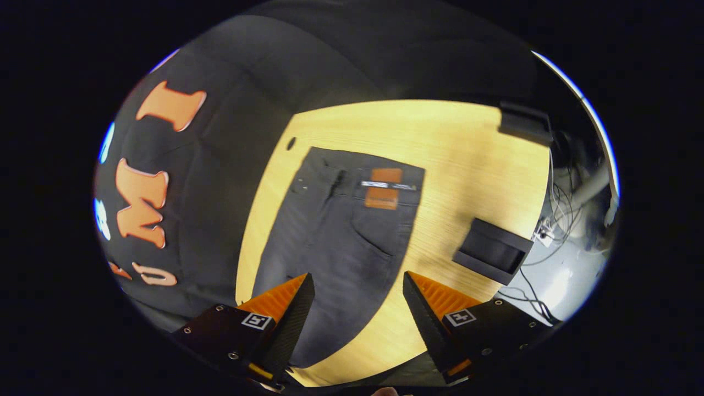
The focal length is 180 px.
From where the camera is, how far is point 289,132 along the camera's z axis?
1.825 feet

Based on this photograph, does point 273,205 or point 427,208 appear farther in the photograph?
point 273,205

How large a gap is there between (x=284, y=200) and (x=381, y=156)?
0.922 feet

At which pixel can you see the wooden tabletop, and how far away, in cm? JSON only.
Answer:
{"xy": [473, 154], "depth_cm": 16.7}

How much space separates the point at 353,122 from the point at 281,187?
0.284 metres

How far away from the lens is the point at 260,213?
0.538 metres

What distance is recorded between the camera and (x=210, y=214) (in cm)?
50.1

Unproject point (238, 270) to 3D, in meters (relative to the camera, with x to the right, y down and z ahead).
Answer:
(-0.563, 0.373, 0.664)

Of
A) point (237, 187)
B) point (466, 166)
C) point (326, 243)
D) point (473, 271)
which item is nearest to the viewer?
point (473, 271)

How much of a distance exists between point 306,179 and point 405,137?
0.234 m

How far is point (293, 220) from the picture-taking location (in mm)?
367

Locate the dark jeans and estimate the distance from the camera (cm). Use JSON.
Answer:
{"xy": [335, 241], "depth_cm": 27.1}

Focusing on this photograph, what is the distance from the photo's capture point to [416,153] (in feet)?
0.719

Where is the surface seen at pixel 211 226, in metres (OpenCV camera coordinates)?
(-0.561, 0.107, 0.519)

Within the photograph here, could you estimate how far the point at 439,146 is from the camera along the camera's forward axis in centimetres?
19.9

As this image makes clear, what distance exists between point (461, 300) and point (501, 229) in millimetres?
102

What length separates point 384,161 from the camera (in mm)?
247

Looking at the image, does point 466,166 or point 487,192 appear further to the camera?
point 466,166

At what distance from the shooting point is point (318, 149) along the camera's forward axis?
0.376 m
